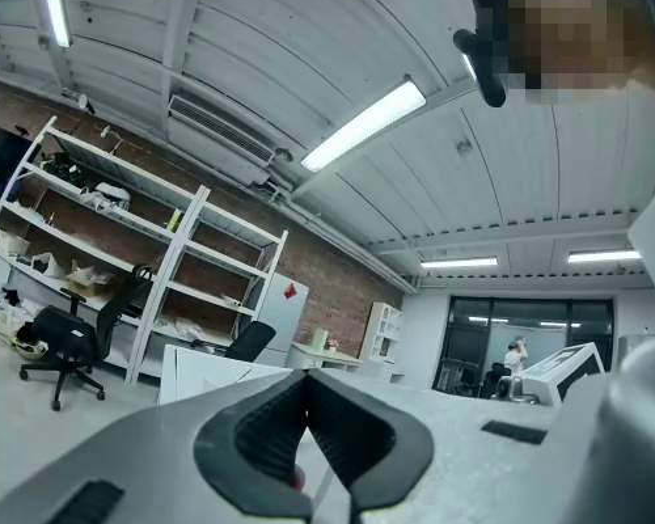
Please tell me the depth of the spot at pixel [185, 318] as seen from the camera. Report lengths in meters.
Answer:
Approx. 1.86 metres.
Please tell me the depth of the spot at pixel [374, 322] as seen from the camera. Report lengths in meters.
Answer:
Approx. 3.95 metres.
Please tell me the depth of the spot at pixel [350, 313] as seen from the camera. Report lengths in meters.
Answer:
Approx. 3.83 metres.
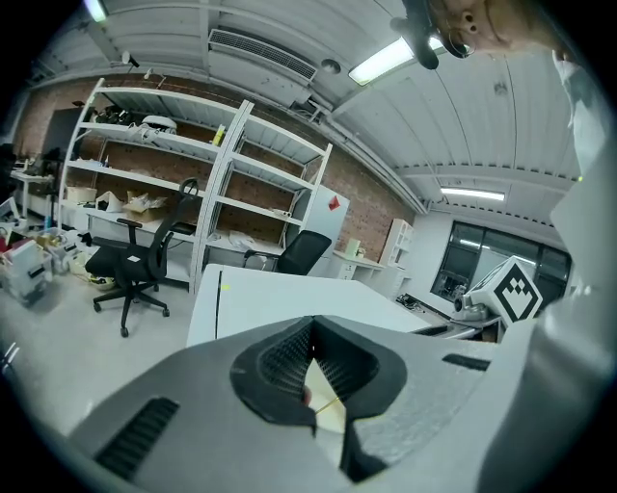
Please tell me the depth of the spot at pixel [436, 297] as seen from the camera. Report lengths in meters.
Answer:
Approx. 3.20 metres.
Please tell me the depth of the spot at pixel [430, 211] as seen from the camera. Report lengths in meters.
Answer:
Approx. 3.66 metres.
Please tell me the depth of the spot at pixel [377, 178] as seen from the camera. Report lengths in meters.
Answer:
Approx. 2.89 metres.
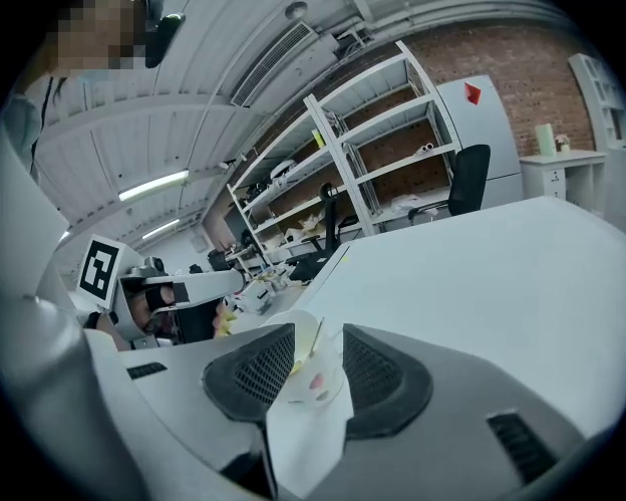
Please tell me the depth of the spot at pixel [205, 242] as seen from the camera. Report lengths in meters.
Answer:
Approx. 5.54 metres.
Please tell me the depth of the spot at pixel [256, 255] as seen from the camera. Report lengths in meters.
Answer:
Approx. 4.09 metres.
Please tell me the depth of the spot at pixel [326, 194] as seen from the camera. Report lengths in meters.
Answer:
Approx. 1.34 metres.
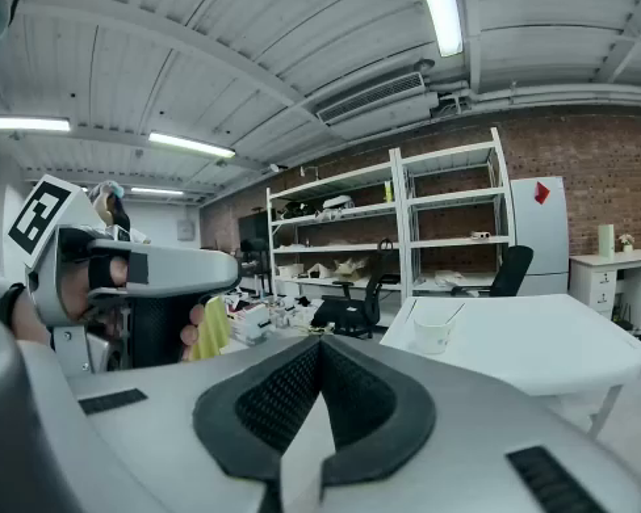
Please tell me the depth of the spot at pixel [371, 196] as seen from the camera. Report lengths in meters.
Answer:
Approx. 2.68 metres.
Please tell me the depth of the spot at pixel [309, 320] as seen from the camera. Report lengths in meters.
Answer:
Approx. 2.49 metres.
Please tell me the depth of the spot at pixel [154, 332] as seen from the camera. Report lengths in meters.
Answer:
Approx. 0.13 metres.
